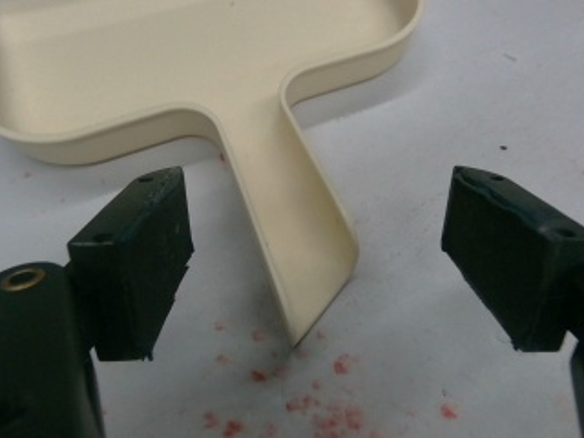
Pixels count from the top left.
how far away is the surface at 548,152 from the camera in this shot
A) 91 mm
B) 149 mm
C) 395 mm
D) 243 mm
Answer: B
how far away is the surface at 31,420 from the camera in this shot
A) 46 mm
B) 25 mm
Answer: A
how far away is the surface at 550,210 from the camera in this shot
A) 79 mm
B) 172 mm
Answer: A
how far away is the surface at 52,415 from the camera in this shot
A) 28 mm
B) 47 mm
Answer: B
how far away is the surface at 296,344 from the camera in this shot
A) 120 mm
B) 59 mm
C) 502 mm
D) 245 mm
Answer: A
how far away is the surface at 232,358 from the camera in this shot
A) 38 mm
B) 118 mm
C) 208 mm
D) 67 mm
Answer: B
